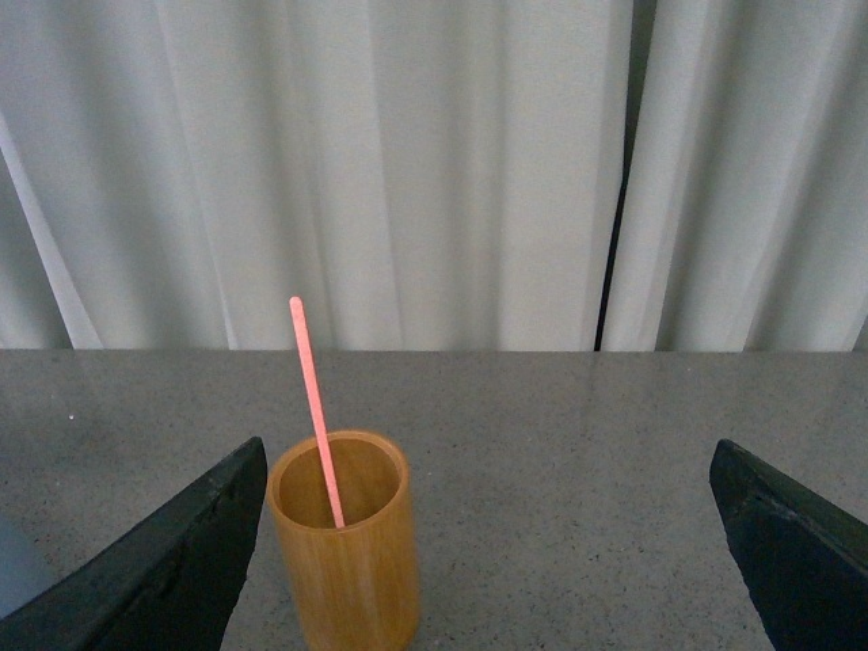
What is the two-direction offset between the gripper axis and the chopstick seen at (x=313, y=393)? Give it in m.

0.079 left, then 0.118 down

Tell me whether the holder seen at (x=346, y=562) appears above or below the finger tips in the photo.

below

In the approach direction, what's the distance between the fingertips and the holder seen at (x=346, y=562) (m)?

0.104

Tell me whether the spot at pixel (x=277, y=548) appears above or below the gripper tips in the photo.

below

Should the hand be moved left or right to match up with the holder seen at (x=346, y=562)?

left

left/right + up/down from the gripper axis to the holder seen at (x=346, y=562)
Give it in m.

0.054 left, then 0.171 down

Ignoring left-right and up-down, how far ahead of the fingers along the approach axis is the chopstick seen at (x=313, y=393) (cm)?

17.8

